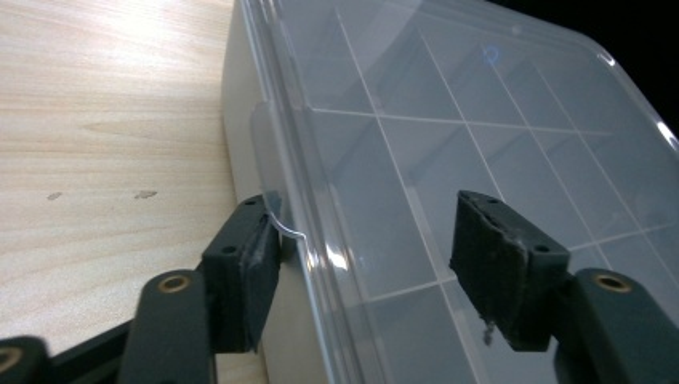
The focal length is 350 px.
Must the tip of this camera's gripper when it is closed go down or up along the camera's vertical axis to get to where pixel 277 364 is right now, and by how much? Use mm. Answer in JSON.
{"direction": "down", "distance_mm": 46}

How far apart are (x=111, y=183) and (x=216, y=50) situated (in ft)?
0.369

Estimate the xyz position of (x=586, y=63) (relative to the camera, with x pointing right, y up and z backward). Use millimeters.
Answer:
(201, 105, -281)

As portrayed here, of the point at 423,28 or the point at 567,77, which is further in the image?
the point at 567,77

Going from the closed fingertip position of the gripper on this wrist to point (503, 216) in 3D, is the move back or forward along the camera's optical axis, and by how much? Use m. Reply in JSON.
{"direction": "back", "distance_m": 0.031}

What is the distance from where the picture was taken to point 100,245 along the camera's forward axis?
0.470ft

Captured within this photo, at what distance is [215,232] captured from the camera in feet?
0.547

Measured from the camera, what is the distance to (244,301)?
0.222 ft

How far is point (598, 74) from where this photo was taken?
280 millimetres

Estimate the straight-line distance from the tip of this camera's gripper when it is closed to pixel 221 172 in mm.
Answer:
102

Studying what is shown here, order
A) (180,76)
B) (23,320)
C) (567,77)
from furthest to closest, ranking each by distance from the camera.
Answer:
(567,77), (180,76), (23,320)

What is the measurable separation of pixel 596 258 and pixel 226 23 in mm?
275

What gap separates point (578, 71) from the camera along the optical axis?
27.3cm

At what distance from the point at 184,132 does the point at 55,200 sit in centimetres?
6.5

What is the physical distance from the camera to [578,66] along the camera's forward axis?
0.275m

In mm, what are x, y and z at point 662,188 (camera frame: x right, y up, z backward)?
(232, 3, -249)

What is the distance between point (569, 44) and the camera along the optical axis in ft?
0.919

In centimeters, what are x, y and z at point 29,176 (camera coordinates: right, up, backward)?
(-13.0, 0.7, -14.4)

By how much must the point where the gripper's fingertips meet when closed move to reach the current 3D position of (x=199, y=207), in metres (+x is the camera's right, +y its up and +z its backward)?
(-0.078, 0.000, -0.056)

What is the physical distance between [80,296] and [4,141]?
76 mm

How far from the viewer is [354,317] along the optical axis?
7.5 cm

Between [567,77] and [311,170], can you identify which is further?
[567,77]

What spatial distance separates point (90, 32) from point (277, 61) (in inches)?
6.01

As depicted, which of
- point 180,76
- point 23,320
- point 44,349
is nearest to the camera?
point 44,349

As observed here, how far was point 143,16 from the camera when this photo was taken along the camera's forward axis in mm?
210

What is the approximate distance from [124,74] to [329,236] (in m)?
0.170
